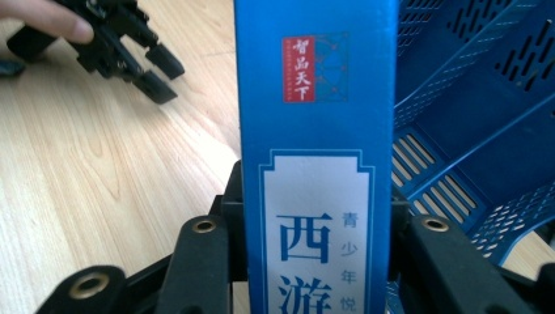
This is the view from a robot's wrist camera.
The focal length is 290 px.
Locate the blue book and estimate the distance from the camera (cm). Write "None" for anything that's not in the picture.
317,131, 6 cm
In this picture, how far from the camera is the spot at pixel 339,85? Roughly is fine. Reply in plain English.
It's 6 cm away.
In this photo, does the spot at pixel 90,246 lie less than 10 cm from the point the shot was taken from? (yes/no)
no
